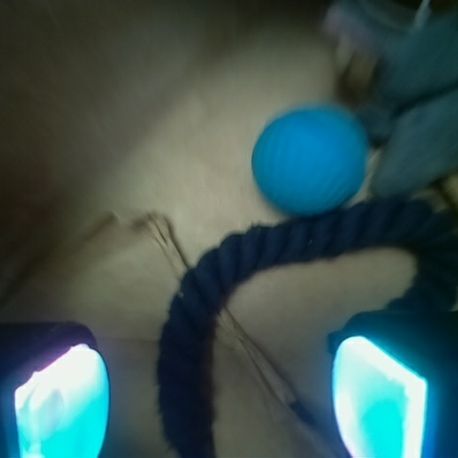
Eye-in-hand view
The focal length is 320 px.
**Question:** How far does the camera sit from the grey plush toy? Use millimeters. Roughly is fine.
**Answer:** 98 millimetres

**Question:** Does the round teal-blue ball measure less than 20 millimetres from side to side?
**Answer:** No

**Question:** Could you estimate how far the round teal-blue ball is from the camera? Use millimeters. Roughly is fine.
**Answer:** 103 millimetres

